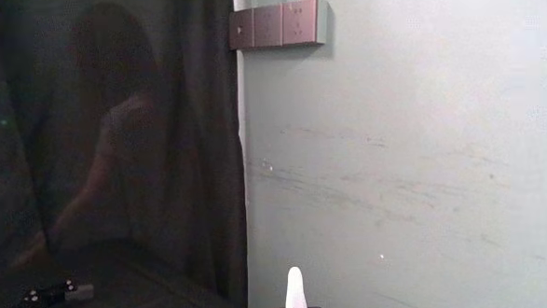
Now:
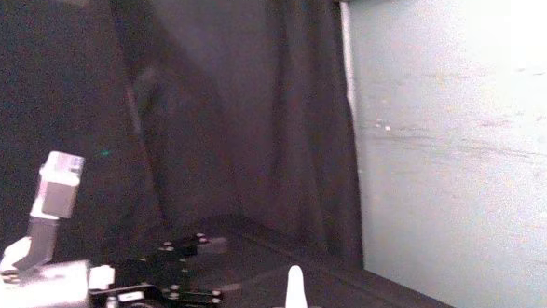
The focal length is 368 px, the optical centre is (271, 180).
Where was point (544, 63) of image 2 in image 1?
[384, 138]
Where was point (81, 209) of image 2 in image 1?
out of view
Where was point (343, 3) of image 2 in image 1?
[239, 51]
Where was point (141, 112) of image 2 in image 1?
[26, 139]
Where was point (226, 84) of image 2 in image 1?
[121, 115]
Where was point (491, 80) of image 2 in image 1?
[349, 143]
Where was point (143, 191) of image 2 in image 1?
[26, 217]
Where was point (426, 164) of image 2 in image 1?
[300, 204]
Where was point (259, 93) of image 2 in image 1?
[154, 126]
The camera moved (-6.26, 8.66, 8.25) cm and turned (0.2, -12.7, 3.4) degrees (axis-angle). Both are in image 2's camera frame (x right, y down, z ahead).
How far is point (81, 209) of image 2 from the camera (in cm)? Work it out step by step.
Match in image 1: out of view, so can't triangulate
Estimated depth ≈ 77.6 cm
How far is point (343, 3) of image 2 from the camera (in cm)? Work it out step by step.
Match in image 1: (239, 51)
Lens distortion: small
With the camera's turn undone = (239, 51) rotated by (-0.2, 12.7, -3.4) degrees = (313, 52)
Shift in y = 52 - 3 = 49 px
Pixels from centre = 52 - 180 = -128 px
Depth = (focal length * move down - pixels from centre * move ahead) / shift = (368 * 8.66 - (-128) * 8.25) / 49 = (3186.88 - (-1056)) / 49 = 4242.88 / 49 = 86.6 cm
